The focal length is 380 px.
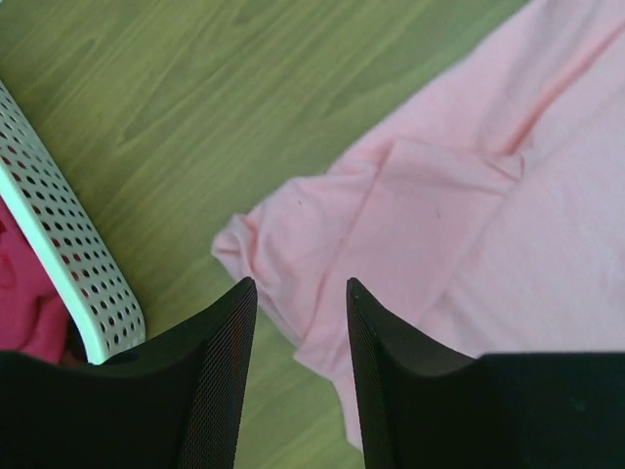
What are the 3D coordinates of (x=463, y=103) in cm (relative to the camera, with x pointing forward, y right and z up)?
(26.1, 10.2, 9.4)

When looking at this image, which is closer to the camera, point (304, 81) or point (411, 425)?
point (411, 425)

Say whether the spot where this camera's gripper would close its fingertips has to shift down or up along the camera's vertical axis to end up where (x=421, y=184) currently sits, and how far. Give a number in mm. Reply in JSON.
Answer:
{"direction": "up", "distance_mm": 55}

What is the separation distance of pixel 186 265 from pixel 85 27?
19.6 cm

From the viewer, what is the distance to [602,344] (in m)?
0.26

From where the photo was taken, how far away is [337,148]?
0.27 metres

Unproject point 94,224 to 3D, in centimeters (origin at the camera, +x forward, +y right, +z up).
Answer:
(29.6, -17.2, 1.2)

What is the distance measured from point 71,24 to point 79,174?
0.11 m

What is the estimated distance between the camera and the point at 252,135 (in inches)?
10.96

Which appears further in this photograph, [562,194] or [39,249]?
[562,194]

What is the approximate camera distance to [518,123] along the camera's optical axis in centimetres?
25.7

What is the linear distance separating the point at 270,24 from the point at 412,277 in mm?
208

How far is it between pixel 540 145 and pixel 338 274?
164 mm

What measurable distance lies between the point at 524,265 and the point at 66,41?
377 mm

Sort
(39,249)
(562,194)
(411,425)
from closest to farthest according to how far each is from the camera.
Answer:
(411,425)
(39,249)
(562,194)

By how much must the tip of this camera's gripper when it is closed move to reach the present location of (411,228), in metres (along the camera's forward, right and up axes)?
(0.122, 0.074, 0.025)

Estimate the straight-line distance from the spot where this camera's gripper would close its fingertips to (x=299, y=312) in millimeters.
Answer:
139

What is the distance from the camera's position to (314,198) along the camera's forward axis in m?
0.27

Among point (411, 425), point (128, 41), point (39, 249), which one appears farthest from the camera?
point (128, 41)

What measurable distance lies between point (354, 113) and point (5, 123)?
236 millimetres

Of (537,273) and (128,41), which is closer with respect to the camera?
(537,273)

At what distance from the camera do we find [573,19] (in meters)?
0.25

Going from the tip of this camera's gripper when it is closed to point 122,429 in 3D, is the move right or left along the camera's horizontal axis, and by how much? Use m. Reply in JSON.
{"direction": "left", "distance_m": 0.021}

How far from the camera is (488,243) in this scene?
266mm

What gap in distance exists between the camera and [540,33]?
0.826 feet

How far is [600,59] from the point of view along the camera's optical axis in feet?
0.82

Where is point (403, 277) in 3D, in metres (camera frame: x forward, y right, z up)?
(0.274, 0.063, -0.027)
